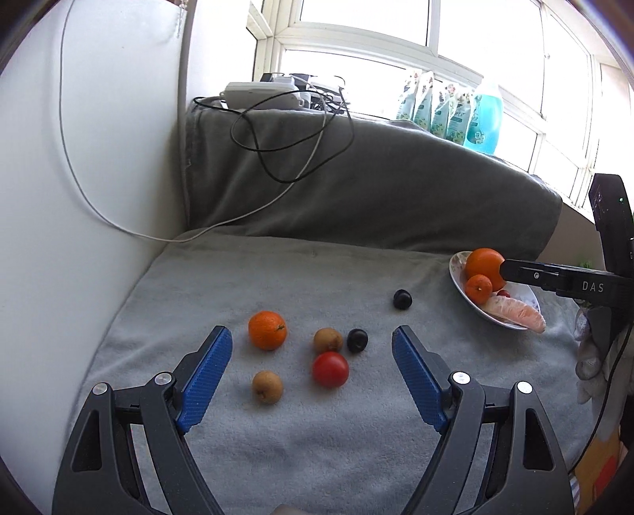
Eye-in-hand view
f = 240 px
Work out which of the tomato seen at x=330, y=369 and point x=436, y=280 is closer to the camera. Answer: Looking at the tomato seen at x=330, y=369 and point x=436, y=280, the camera sits closer to the tomato seen at x=330, y=369.
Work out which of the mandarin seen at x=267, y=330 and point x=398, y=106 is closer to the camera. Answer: Looking at the mandarin seen at x=267, y=330 and point x=398, y=106, the camera sits closer to the mandarin seen at x=267, y=330.
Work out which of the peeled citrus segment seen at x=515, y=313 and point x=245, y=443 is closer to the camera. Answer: Looking at the peeled citrus segment seen at x=515, y=313 and point x=245, y=443, the camera sits closer to point x=245, y=443.
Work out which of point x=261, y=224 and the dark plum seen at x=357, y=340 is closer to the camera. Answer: Looking at point x=261, y=224 and the dark plum seen at x=357, y=340, the camera sits closer to the dark plum seen at x=357, y=340.
